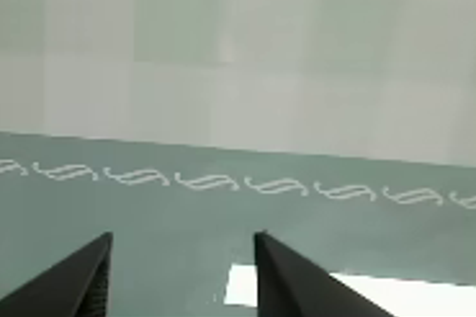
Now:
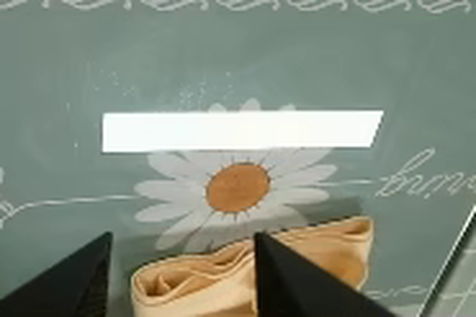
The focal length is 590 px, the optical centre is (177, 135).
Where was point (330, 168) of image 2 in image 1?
out of view
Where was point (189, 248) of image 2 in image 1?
out of view
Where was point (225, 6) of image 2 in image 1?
[390, 197]
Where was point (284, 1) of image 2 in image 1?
[449, 197]
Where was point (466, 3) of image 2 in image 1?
out of view
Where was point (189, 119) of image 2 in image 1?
hidden
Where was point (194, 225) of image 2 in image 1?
out of view
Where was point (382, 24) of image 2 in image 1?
out of view
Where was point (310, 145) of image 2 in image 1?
out of view
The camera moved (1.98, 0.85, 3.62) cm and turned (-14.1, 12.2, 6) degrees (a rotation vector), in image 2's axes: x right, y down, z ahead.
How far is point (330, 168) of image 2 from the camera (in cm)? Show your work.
In image 1: out of view, so can't triangulate
Estimated depth: about 38.6 cm
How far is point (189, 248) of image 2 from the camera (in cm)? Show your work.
In image 1: out of view, so can't triangulate
Estimated depth: about 39.7 cm
